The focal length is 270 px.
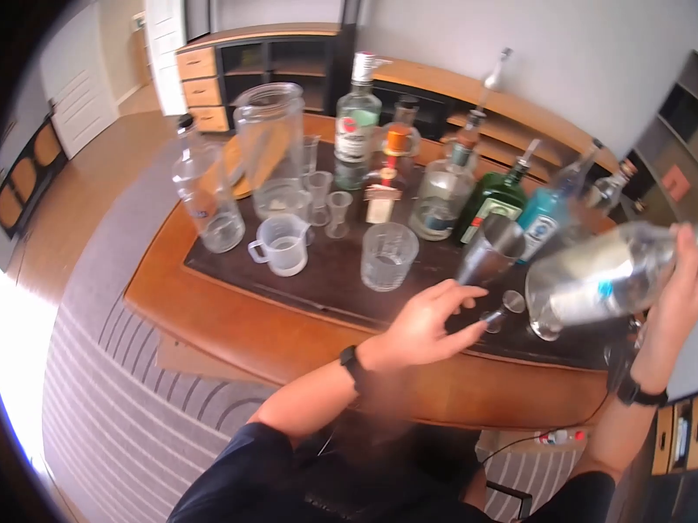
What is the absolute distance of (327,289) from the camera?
1.519 feet

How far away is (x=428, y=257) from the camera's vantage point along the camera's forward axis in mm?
514

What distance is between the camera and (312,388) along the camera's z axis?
315 millimetres

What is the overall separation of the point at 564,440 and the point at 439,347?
0.845 m

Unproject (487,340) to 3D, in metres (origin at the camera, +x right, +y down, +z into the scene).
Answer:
(0.232, 0.137, 0.400)

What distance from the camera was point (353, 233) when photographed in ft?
1.732

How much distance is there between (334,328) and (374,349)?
12.8 centimetres

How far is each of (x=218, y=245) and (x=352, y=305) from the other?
28.7cm

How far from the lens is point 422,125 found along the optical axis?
1.285m

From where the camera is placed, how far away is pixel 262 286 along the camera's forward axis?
0.460 meters

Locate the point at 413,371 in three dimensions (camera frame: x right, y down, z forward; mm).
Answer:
(102, 181, 407)

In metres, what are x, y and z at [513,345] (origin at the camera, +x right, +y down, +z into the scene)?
(0.286, 0.152, 0.395)

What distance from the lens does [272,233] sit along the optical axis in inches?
18.23

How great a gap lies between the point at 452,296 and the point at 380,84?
4.104 feet

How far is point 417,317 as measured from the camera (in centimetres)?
29.0

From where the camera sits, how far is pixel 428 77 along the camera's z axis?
3.930 feet
